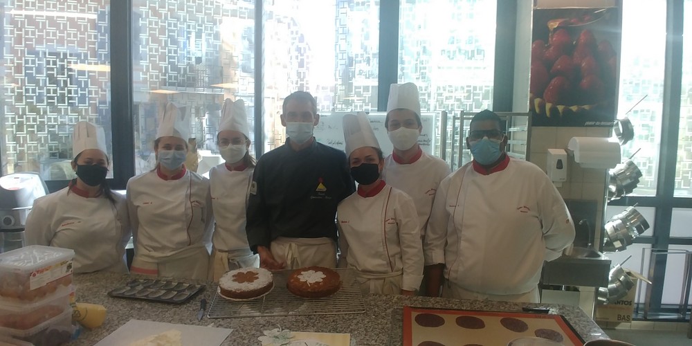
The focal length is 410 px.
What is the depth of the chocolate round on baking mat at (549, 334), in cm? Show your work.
Edge pixels: (534, 330), (564, 338)
True span ≈ 8.9 cm
Span in pixels = √((564 − 534)² + (338 − 330)²) = 31 px
Depth = focal length × true span ÷ span in pixels = 410 × 8.9 ÷ 31 = 117.7 cm
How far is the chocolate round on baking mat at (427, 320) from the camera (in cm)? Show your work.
Edge pixels: (414, 320), (444, 320)
True span ≈ 9.4 cm
Span in pixels = 444 − 414 = 30 px
Depth = focal length × true span ÷ span in pixels = 410 × 9.4 ÷ 30 = 128.5 cm
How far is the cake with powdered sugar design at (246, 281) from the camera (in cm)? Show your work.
Edge pixels: (218, 284), (273, 281)
True span ≈ 19.8 cm
Span in pixels = √((273 − 218)² + (284 − 281)²) = 55 px
Depth = focal length × true span ÷ span in pixels = 410 × 19.8 ÷ 55 = 147.6 cm
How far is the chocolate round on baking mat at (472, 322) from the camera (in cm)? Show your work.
Edge pixels: (455, 321), (484, 324)
True span ≈ 9.0 cm
Span in pixels = √((484 − 455)² + (324 − 321)²) = 29 px
Depth = focal length × true span ÷ span in pixels = 410 × 9.0 ÷ 29 = 127.2 cm
